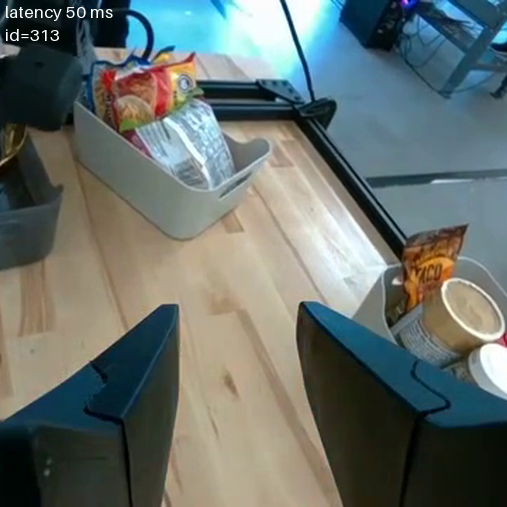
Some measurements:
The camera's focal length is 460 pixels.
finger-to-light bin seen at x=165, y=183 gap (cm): 34.3
